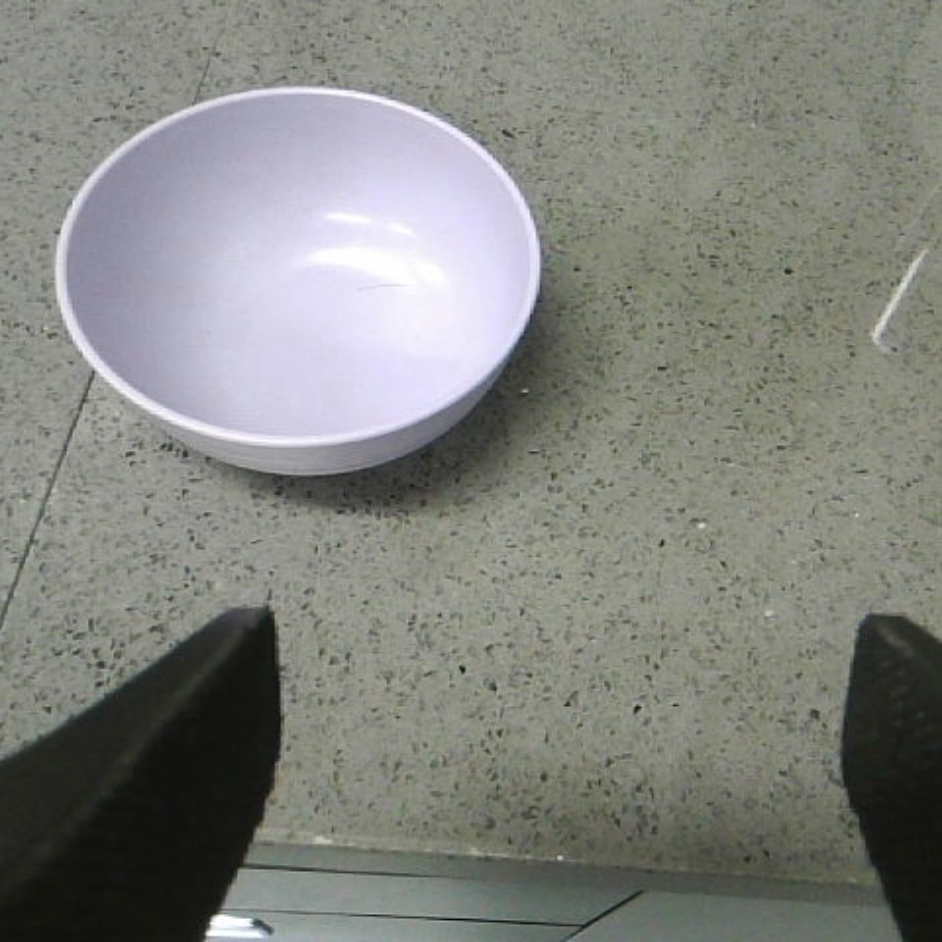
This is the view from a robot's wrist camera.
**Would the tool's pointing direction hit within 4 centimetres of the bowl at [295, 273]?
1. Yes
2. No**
2

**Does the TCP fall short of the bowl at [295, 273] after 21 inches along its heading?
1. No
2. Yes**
1

